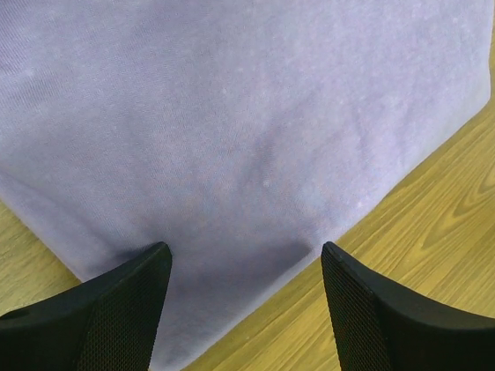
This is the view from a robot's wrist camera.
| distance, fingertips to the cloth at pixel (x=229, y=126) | 5.2cm |
